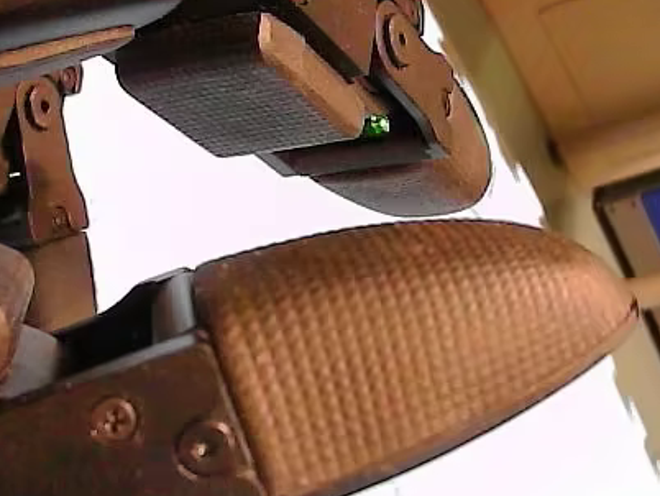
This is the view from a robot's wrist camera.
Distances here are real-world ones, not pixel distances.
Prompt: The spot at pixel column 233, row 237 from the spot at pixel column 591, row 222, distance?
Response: approximately 263.9 centimetres

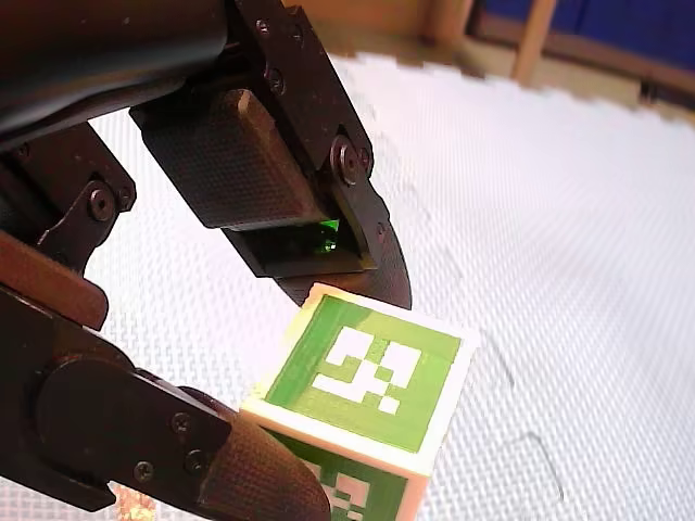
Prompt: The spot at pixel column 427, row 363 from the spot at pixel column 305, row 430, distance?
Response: approximately 2.5 centimetres

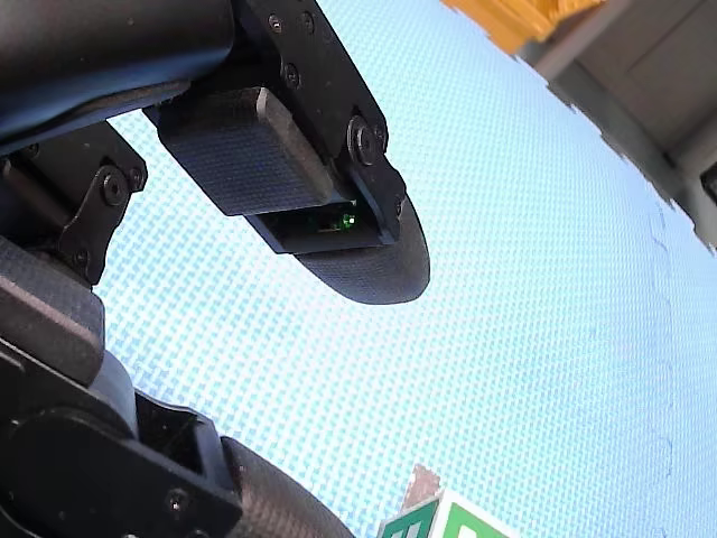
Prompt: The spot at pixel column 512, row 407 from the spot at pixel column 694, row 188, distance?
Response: approximately 305.9 centimetres

